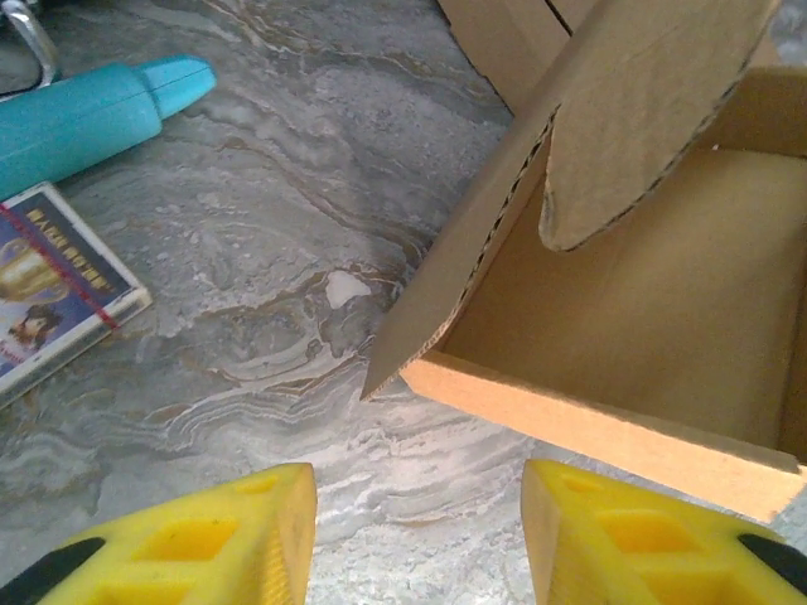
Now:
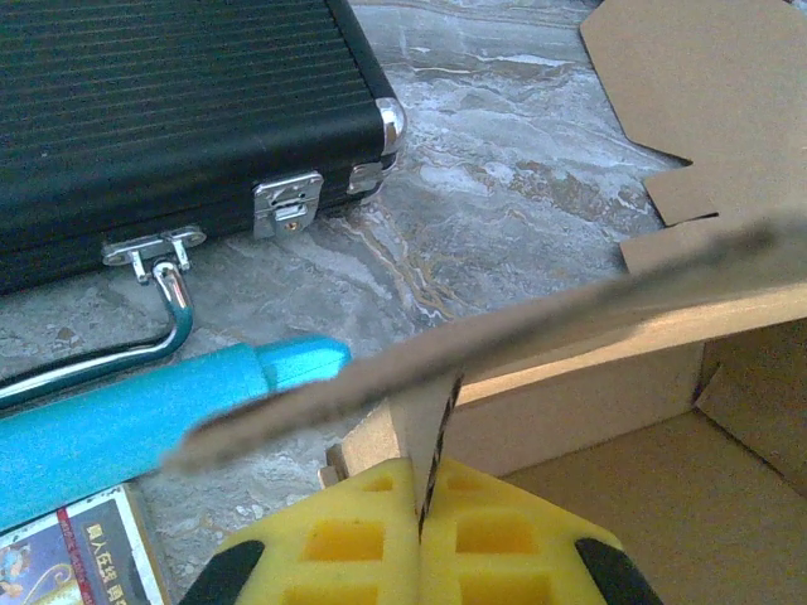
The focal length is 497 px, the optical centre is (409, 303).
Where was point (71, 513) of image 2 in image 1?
[8, 205]
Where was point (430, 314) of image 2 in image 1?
[279, 50]
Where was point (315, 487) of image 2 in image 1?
[219, 185]
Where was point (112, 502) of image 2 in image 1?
[42, 194]
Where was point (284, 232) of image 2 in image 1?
out of view
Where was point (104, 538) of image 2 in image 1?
[44, 219]
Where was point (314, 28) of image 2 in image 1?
out of view
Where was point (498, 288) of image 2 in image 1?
[334, 23]
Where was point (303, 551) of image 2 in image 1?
on the gripper
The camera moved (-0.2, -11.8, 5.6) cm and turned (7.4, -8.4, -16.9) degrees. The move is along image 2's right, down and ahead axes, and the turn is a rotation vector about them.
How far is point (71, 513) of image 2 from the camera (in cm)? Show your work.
Same point in image 1: (8, 205)
Lens distortion: small
With the camera's turn undone = (8, 205) rotated by (-7.4, 8.4, 16.9) degrees = (155, 187)
Parallax in y = 187 − 513 = -326 px
Pixels from centre = 187 − 303 = -116 px
Depth = (focal length × move down − pixels from centre × move ahead) / parallax = (497 × (-11.8) − (-116) × 5.6) / (-326) = (-5864.6 − (-649.6)) / (-326) = -5215 / (-326) = 16.0 cm
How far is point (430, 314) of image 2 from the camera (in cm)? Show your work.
Same point in image 1: (279, 50)
Lens distortion: small
With the camera's turn undone = (279, 50) rotated by (-7.4, 8.4, 16.9) degrees = (422, 115)
Parallax in y = 115 − 314 = -199 px
Pixels from centre = 115 − 303 = -188 px
Depth = (focal length × move down − pixels from centre × move ahead) / parallax = (497 × (-11.8) − (-188) × 5.6) / (-199) = (-5864.6 − (-1052.8)) / (-199) = -4811.8 / (-199) = 24.2 cm
